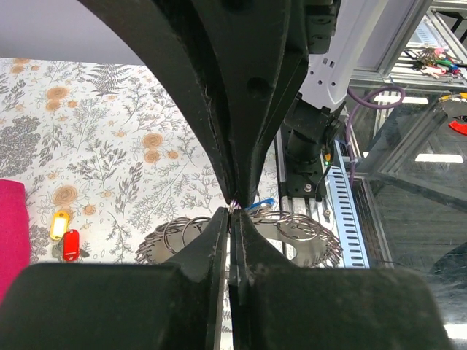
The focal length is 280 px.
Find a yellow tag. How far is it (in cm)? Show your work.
Location: (58, 224)
Endpoints: (57, 240), (62, 211)
Apparent size = sqrt((62 - 57)^2 + (240 - 211)^2) = 29 px
True size ≈ 4.8 cm
Depth = focal length * true size / apparent size = 280 * 4.8 / 29 = 46.3 cm
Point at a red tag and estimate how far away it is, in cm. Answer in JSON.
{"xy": [70, 243], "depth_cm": 42.2}
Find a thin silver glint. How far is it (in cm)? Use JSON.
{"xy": [233, 208], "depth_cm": 14.0}
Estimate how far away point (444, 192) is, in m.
0.531
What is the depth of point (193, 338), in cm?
5.0
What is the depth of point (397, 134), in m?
0.611
